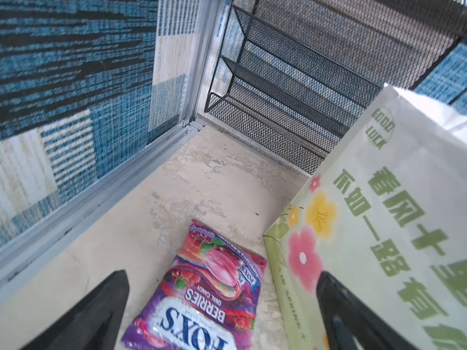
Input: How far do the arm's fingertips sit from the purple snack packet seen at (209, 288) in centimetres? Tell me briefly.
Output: The purple snack packet is 17.2 centimetres away.
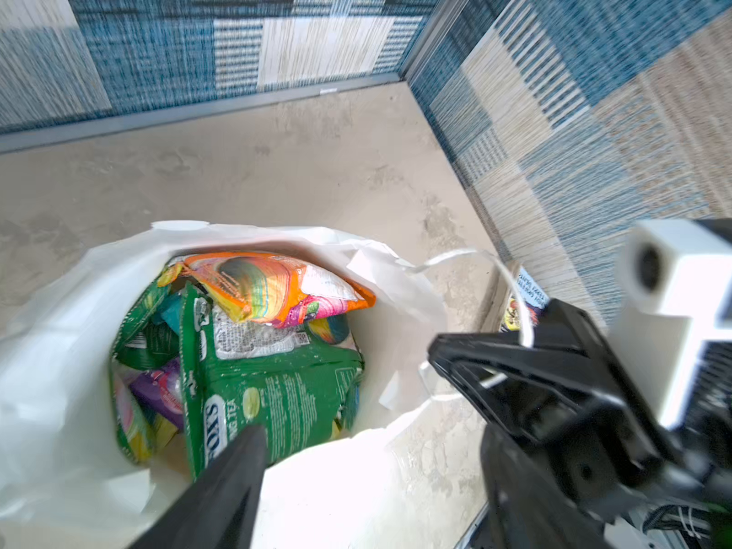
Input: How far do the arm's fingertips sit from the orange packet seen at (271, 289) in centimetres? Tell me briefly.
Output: The orange packet seen at (271, 289) is 14.2 centimetres away.
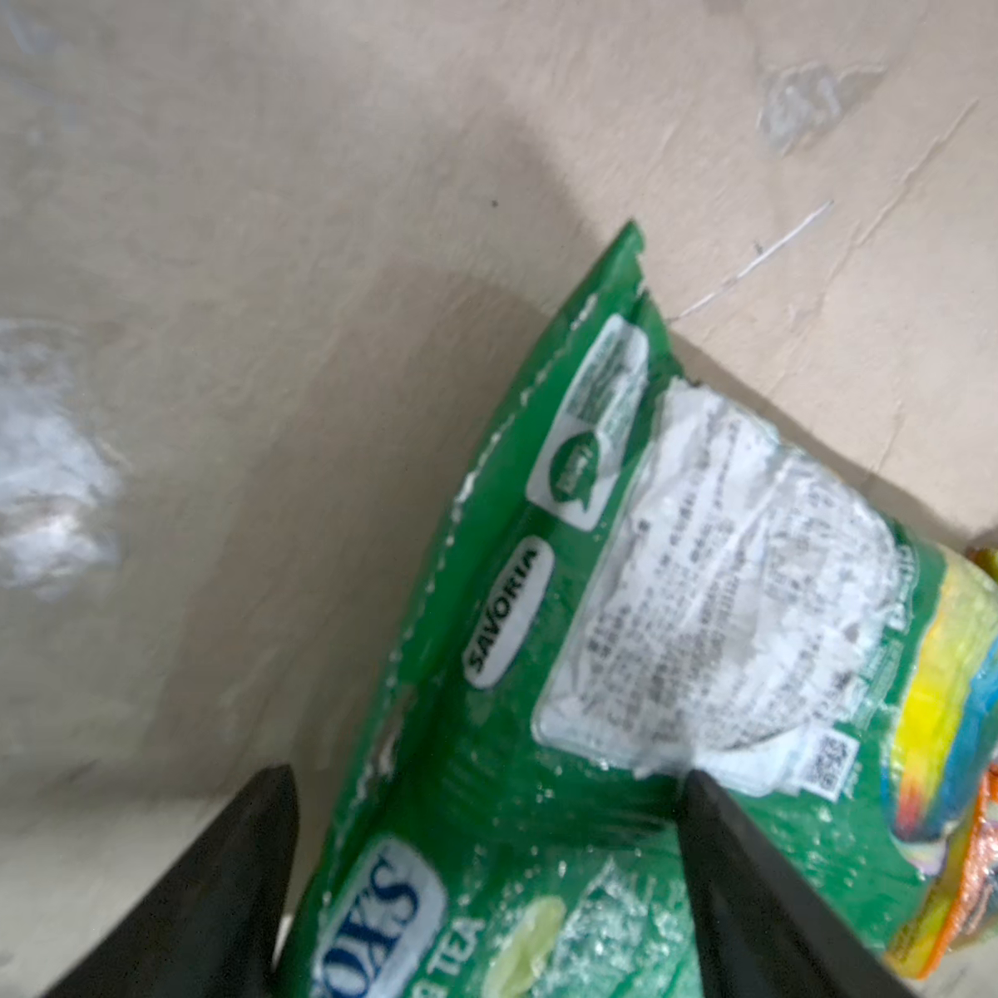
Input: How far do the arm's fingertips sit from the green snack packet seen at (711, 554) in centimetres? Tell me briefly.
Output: The green snack packet seen at (711, 554) is 5.5 centimetres away.
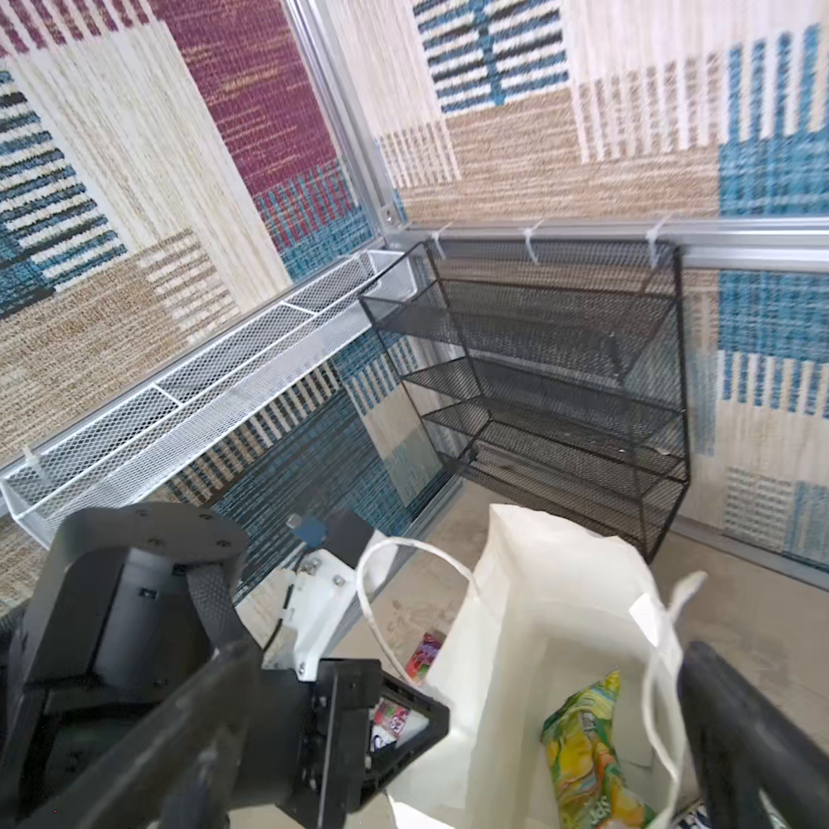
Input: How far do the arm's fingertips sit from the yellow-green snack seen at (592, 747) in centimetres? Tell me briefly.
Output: The yellow-green snack seen at (592, 747) is 40.7 centimetres away.
